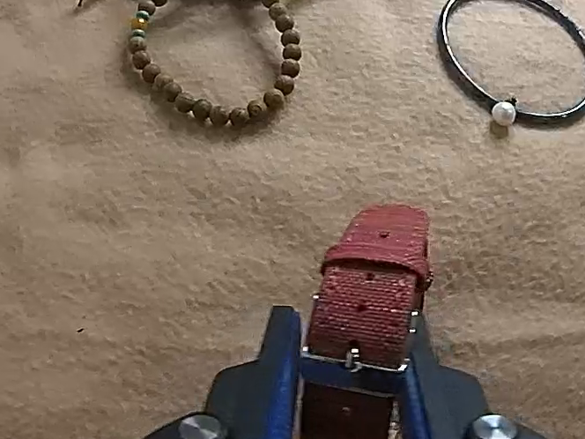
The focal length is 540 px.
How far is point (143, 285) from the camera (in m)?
0.144
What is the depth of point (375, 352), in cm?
9.6
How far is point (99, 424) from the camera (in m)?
0.124
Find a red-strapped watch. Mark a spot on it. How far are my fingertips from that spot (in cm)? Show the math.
Where the fingertips would meet: at (339, 328), depth ≈ 13.1 cm
Red-strapped watch: at (374, 270), depth ≈ 10.4 cm
Forward = object depth - fingertip depth = 10.4 - 13.1 = -2.7 cm
Right of the fingertips ≈ 0.7 cm
Down from the fingertips ≈ -1.9 cm
Distance = √(forward² + right² + down²) = √((-2.7)² + 0.7² + (-1.9)²) = 3.4 cm
